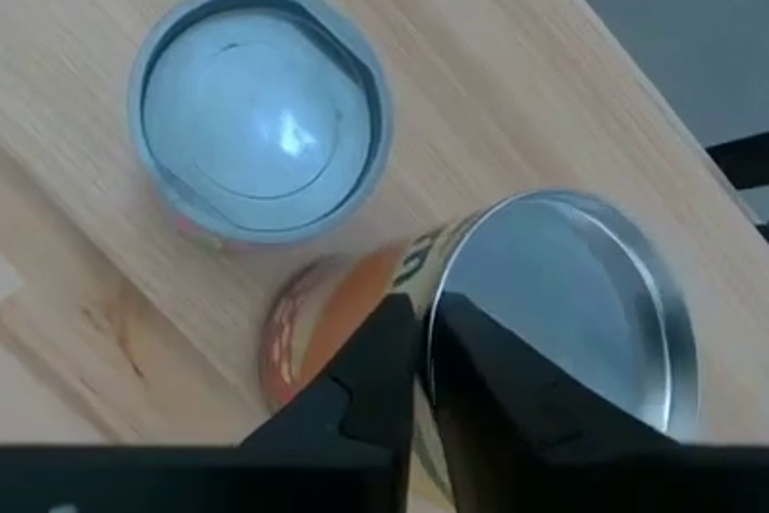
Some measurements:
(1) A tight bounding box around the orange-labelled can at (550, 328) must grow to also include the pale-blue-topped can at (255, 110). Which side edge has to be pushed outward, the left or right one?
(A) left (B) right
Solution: A
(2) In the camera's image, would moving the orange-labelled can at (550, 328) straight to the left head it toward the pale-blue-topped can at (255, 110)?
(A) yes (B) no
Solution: A
